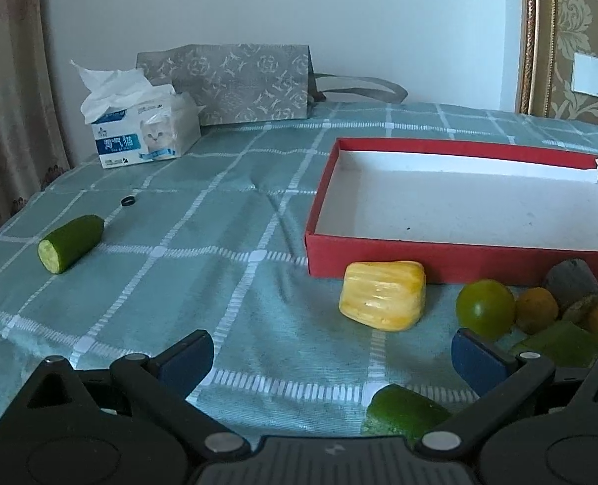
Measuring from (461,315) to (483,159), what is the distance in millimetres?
243

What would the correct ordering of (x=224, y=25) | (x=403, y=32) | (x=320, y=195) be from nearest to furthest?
(x=320, y=195), (x=403, y=32), (x=224, y=25)

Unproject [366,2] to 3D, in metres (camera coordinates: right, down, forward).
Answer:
(0.135, -0.530, 0.681)

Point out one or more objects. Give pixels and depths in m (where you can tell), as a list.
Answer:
- shallow red box (485, 261): 0.209 m
- grey paper bag (233, 81): 0.531 m
- green round fruit (485, 308): 0.175 m
- small black ring (127, 201)
- yellow chunk (382, 295): 0.201 m
- tissue box (141, 133): 0.446 m

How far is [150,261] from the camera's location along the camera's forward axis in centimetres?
28.1

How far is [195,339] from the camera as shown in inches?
4.91

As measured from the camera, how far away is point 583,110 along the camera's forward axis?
0.605 meters

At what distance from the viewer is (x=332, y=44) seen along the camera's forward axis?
0.750m

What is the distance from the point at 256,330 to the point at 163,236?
14.6 centimetres

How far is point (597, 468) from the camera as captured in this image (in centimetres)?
3.8

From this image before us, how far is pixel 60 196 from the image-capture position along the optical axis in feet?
1.372

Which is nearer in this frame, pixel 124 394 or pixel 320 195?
pixel 124 394

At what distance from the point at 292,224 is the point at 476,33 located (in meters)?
0.698

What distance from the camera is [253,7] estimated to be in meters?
0.729

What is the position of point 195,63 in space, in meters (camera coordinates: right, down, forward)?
(-0.168, -0.281, 0.521)

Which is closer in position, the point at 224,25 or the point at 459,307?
the point at 459,307

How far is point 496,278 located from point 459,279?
0.085ft

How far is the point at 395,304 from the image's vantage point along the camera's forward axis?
19.7 centimetres
